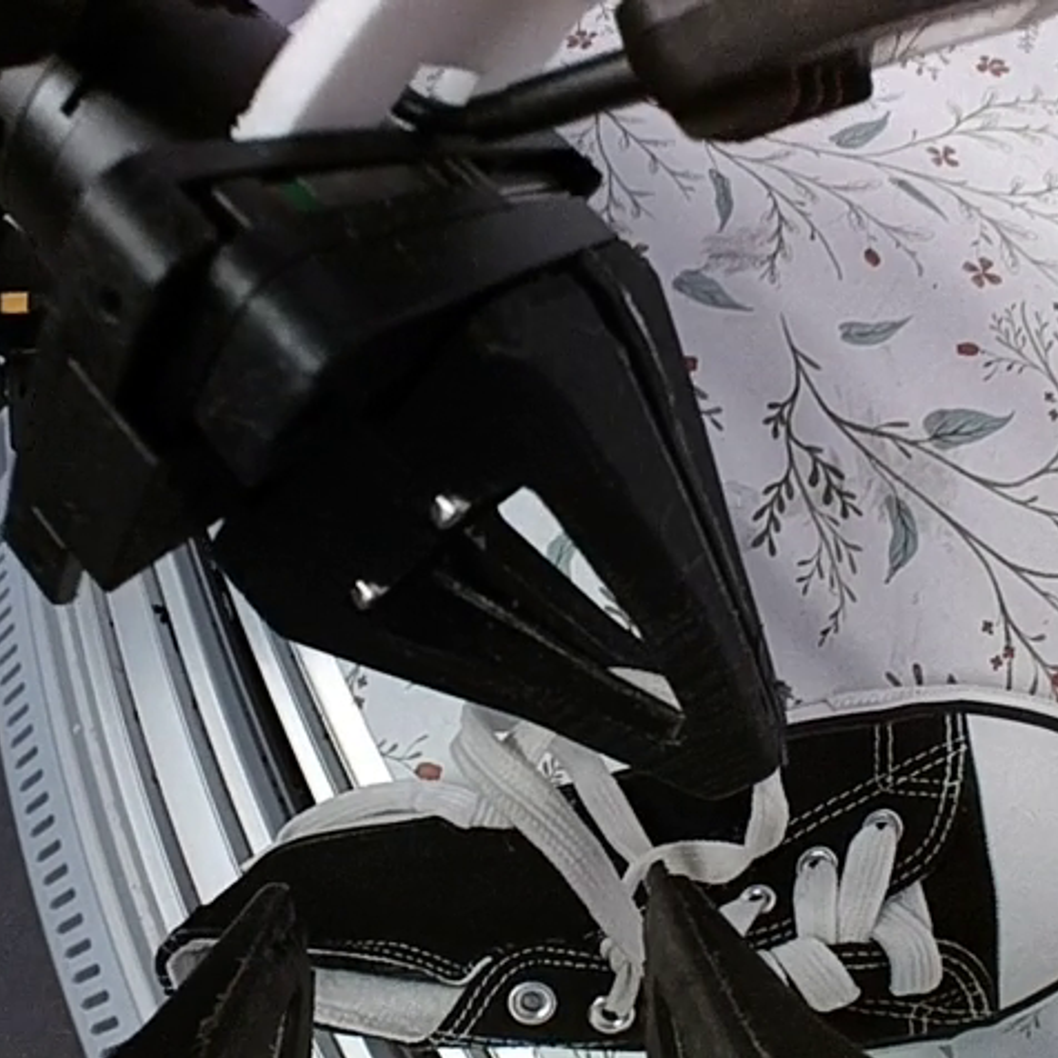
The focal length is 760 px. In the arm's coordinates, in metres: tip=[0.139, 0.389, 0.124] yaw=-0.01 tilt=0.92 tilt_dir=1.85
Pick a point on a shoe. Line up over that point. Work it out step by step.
Shoe: pixel (954, 845)
Going straight down, the gripper lands at: (589, 887)
Offset right in the image ~ 0.083 m
Offset up in the image ~ -0.001 m
Image right, in the arm's axes = (cos(yaw), sin(yaw)) = (cos(-0.01), sin(-0.01)) = (1.000, -0.010)
Image up, in the arm's axes = (-sin(yaw), cos(yaw)) = (0.010, 1.000)
Move = offset right * image right + offset up * image up = 0.083 * (1.000, -0.010) + (-0.001) * (0.010, 1.000) = (0.083, -0.002) m
New position = tip + move = (0.139, 0.389) + (0.083, -0.002) = (0.222, 0.387) m
Length of the move = sqrt(0.083**2 + (-0.002)**2) = 0.083 m
Lined up to begin with (within 0.02 m)? 0.083 >= 0.02, so no
